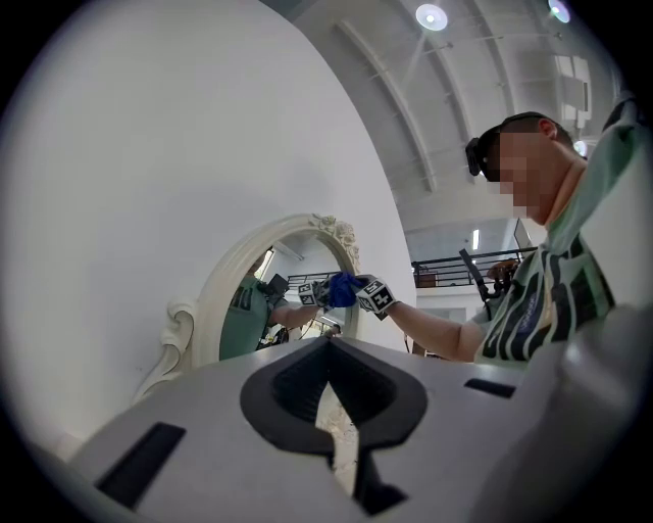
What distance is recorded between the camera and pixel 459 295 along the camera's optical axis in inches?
110.22

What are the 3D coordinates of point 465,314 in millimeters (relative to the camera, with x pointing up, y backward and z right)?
(-1151, -2608, 3034)

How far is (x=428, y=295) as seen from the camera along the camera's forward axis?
10.785 ft

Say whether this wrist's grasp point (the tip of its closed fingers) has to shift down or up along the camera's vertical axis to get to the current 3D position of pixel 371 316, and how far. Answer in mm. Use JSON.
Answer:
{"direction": "down", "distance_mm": 203}

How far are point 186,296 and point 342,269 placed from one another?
501 millimetres

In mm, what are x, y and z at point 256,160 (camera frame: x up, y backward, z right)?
(271, -349, -190)

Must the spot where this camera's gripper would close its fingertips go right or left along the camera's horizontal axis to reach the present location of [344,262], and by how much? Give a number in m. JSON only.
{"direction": "right", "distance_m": 0.057}

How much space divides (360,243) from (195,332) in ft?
2.25

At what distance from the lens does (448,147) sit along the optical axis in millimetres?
3094

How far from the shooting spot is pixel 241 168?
316 mm

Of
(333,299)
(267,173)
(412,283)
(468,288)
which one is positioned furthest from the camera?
(468,288)

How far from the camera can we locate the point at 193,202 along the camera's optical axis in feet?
0.77

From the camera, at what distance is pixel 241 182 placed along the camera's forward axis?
31.6cm

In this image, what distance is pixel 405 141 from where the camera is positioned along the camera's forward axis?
3.40 m

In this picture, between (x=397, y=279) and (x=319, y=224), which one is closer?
(x=319, y=224)

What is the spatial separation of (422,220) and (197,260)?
5.93m

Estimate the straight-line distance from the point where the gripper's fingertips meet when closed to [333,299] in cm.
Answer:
42.8

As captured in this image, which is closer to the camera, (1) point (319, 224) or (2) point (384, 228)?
(1) point (319, 224)

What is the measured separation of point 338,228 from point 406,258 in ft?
4.28

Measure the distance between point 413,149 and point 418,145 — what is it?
0.19 meters

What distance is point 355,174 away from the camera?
814 mm

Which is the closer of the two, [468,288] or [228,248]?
[228,248]

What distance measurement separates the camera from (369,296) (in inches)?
15.55

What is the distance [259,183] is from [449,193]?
581.1 cm

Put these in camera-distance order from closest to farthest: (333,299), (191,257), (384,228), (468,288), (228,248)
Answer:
(191,257), (228,248), (333,299), (384,228), (468,288)

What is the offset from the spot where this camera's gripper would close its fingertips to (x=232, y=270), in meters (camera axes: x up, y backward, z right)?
(0.038, -0.151, -0.186)

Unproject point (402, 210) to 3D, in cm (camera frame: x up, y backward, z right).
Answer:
(182.2, -505.0, 269.1)
